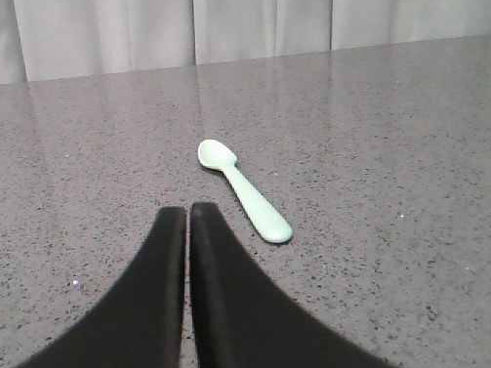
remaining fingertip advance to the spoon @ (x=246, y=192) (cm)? 22.4 cm.
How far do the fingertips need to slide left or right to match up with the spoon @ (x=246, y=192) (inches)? Looks like 2.1 in to the right.
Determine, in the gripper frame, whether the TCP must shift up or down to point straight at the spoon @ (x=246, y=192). It's down.
